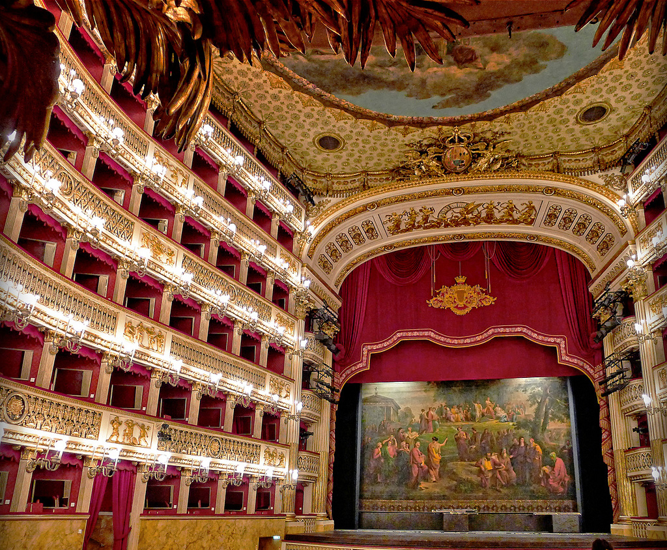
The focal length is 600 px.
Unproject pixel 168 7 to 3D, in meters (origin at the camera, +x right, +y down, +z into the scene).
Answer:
(-0.86, -1.40, 3.12)

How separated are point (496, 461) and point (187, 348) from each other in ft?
38.6

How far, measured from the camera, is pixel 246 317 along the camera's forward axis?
52.6 ft

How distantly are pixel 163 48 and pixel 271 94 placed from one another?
13483 millimetres

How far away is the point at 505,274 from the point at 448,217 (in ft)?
9.44

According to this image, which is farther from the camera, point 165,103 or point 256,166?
point 256,166

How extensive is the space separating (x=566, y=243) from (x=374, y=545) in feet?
39.8

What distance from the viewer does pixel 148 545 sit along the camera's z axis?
38.5ft

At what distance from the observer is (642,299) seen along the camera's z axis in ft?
52.9

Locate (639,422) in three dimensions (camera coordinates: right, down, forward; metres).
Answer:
(8.73, 4.20, 17.02)

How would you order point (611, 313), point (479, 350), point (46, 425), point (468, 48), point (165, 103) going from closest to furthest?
point (165, 103), point (46, 425), point (468, 48), point (611, 313), point (479, 350)

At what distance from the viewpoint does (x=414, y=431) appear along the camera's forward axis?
21141mm

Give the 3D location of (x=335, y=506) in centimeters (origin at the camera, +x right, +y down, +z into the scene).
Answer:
(8, 797, 2055)

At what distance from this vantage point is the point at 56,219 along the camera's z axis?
10695mm

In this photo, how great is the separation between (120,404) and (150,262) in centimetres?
310

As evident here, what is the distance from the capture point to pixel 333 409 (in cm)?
2006

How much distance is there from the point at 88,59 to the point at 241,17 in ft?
34.8

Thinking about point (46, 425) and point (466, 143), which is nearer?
point (46, 425)

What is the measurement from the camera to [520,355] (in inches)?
800

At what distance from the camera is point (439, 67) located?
15594mm

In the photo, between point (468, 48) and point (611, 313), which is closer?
point (468, 48)

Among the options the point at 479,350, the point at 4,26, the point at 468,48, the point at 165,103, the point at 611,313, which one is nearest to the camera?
the point at 4,26

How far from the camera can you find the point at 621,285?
684 inches
